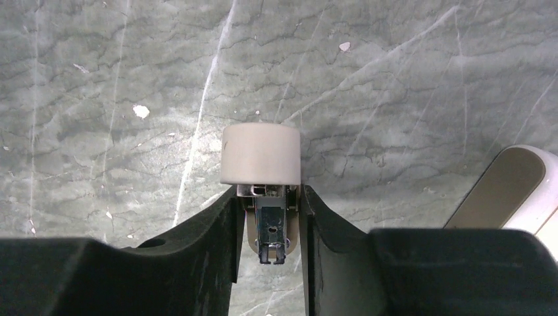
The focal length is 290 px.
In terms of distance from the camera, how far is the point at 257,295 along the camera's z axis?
18.8 cm

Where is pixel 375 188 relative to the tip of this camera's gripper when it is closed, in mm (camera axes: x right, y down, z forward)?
(54, -2, 2)

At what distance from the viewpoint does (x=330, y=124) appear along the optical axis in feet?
0.45

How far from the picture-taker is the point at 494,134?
0.14 m

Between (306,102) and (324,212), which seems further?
(306,102)

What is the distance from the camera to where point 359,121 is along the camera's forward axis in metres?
0.14

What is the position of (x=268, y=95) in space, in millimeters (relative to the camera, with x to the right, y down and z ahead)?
(-7, -28, 131)

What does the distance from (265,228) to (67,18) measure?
0.409 feet

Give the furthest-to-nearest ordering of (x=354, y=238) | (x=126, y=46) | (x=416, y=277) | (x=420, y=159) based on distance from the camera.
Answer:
(x=420, y=159)
(x=126, y=46)
(x=354, y=238)
(x=416, y=277)

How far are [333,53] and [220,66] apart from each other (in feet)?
0.16

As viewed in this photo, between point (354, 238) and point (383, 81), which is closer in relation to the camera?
point (354, 238)

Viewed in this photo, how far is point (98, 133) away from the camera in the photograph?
14.0 cm

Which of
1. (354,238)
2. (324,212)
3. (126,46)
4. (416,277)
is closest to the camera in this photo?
(416,277)

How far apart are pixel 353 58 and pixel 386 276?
106 mm

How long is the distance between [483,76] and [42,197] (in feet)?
0.76

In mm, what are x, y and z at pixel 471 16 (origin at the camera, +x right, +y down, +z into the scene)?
(77, -57, 116)

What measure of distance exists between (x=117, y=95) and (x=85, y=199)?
0.216 feet

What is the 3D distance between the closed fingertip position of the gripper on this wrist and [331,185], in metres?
0.03

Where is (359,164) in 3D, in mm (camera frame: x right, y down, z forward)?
(38, 4, 146)

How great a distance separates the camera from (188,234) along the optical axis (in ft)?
0.28

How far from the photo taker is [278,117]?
5.32 inches

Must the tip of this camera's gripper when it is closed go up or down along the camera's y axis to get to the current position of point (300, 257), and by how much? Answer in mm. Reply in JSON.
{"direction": "down", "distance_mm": 43}

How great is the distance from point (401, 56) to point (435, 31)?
0.053 ft

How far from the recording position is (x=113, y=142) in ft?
0.47

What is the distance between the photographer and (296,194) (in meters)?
0.14

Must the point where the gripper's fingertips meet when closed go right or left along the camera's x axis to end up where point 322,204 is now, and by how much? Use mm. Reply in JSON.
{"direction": "right", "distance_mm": 21}
